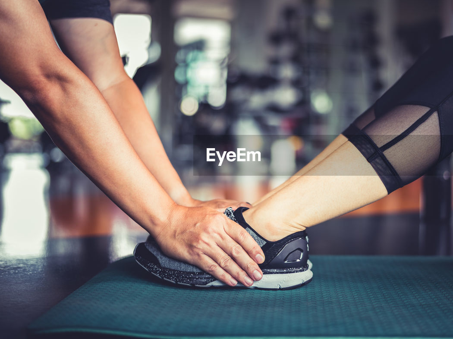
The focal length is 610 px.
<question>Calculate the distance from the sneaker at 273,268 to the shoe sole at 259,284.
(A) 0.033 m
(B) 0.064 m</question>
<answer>A</answer>
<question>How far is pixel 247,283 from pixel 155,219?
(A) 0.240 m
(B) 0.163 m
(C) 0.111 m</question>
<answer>B</answer>
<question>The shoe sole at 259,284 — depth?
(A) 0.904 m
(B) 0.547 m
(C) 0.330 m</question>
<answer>A</answer>
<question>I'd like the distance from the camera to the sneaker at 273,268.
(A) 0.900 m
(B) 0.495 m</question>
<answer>A</answer>
